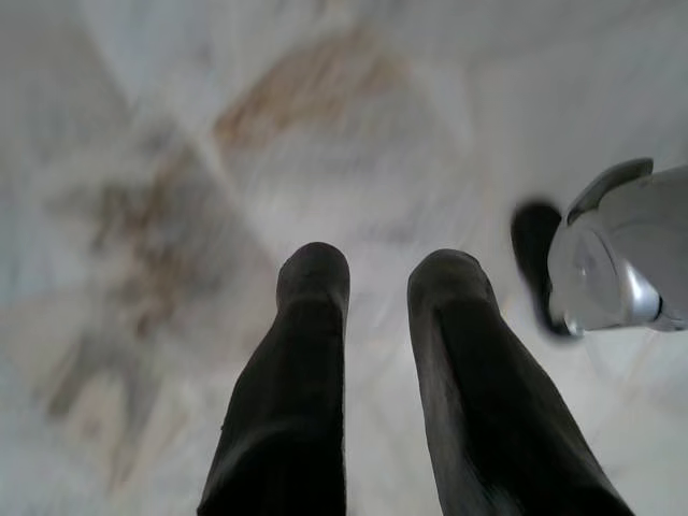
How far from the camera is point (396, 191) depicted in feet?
2.01

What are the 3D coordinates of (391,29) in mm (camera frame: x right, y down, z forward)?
(55, -296, 565)

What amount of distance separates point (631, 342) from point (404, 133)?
418 mm

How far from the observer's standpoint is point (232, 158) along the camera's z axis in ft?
2.12

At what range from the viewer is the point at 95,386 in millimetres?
846

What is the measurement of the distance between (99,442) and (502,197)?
89.1 cm

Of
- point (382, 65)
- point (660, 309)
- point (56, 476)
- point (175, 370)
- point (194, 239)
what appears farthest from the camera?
point (56, 476)

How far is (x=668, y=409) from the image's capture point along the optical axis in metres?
0.60

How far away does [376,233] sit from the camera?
63.4 cm

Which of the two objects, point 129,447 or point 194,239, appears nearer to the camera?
point 194,239

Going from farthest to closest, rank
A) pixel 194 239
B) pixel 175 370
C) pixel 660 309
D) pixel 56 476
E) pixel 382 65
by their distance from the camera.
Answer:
1. pixel 56 476
2. pixel 175 370
3. pixel 194 239
4. pixel 382 65
5. pixel 660 309

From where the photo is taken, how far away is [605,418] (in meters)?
0.62

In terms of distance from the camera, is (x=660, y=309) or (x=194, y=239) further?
(x=194, y=239)

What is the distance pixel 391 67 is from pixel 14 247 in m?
0.79

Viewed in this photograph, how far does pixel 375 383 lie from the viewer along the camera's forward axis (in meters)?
0.69

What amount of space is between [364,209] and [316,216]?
7.3cm

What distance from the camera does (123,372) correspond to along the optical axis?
0.82m

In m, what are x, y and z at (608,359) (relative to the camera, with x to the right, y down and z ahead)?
(0.359, 0.143, 0.601)

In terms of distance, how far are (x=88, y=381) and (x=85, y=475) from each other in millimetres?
224

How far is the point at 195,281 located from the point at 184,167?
0.603 feet

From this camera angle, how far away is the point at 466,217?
23.71 inches

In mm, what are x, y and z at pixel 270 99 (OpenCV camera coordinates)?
(-112, -223, 617)
